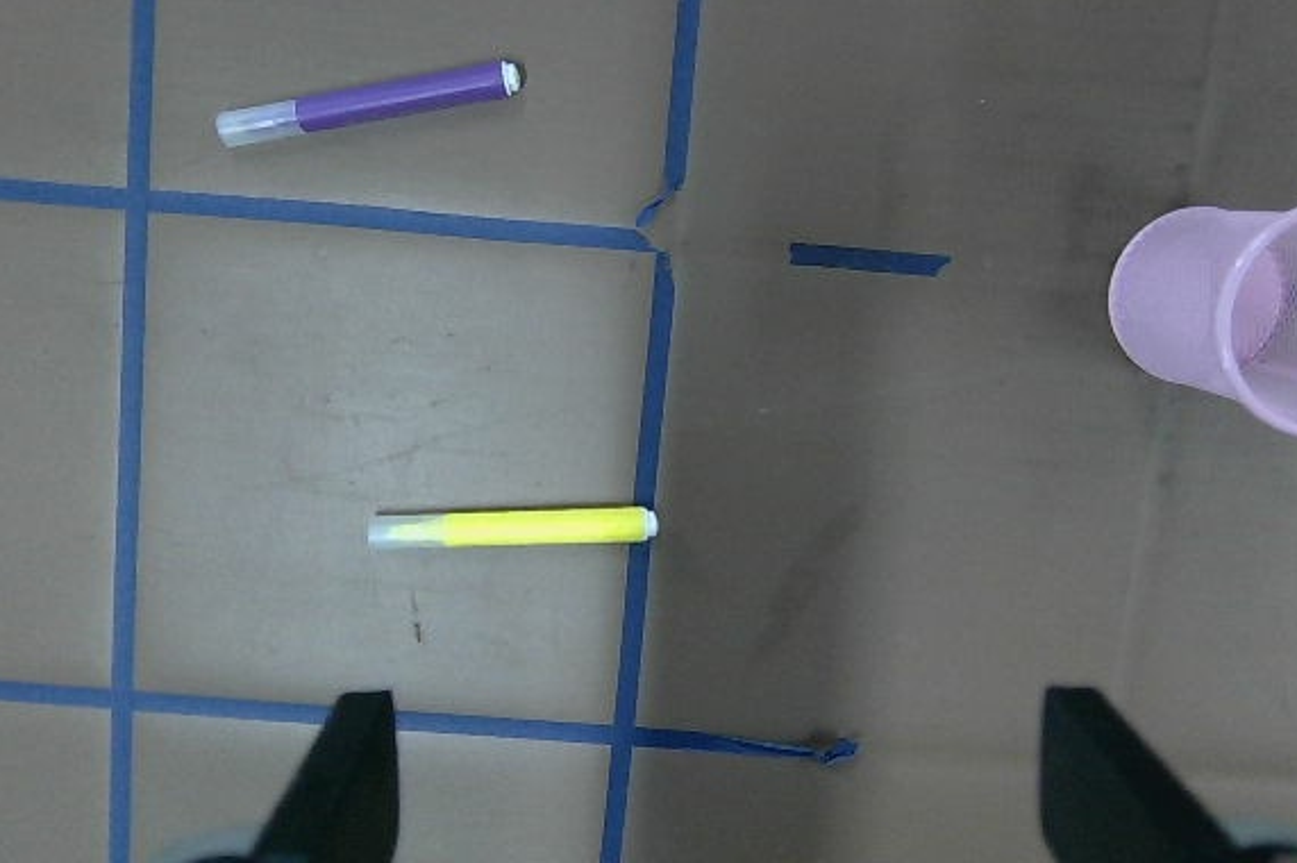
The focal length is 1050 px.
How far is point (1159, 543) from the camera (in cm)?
50.2
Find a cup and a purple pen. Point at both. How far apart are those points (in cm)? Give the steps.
Cup: at (1250, 321), depth ≈ 47.6 cm
Purple pen: at (369, 107), depth ≈ 46.2 cm
Gap in the image plane ≈ 40.7 cm
Depth gap = 47.6 - 46.2 = 1.4 cm
Straight-line distance = √(gap in the image plane² + depth gap²) = √(40.7² + 1.4²) = 40.7 cm
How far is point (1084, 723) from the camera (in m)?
0.13
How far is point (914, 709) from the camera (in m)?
0.51
